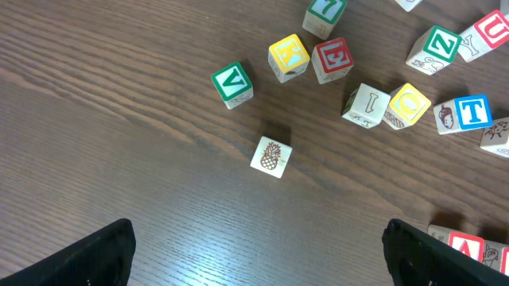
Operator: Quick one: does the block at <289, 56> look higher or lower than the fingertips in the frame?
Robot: higher
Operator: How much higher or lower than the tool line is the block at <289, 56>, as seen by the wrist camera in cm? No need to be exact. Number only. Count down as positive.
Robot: -4
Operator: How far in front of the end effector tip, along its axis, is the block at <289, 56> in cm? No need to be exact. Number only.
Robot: 18
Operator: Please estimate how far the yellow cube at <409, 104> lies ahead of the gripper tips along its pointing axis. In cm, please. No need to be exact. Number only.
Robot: 16
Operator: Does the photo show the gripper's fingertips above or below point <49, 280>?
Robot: above
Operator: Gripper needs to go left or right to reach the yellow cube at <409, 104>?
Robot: right
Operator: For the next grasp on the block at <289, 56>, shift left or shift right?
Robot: right
